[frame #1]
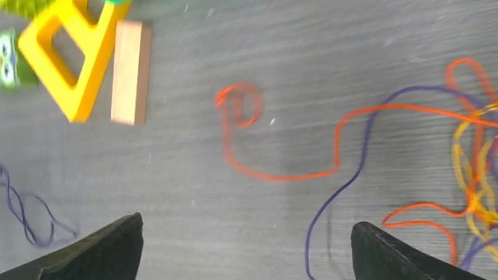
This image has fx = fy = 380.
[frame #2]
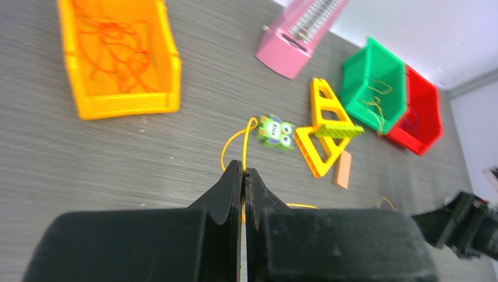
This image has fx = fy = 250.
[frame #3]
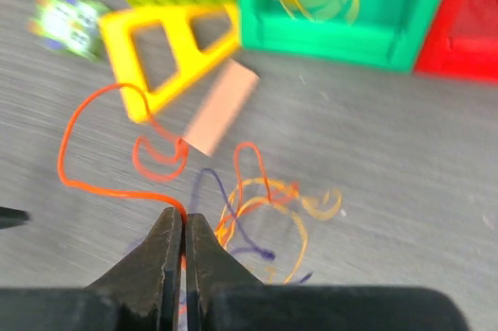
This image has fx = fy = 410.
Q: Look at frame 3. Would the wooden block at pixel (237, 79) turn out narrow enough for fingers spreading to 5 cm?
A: yes
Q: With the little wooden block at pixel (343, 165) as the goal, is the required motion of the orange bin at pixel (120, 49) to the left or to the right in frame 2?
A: right
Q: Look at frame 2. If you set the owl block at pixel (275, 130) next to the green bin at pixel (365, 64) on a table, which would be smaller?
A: the owl block
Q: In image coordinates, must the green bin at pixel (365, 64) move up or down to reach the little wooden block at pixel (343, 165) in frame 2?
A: down
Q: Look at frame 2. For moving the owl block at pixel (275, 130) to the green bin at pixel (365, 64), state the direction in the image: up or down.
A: up
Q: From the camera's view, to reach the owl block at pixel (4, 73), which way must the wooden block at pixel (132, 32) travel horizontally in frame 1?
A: left
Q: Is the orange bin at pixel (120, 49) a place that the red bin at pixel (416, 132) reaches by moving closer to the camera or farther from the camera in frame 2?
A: closer
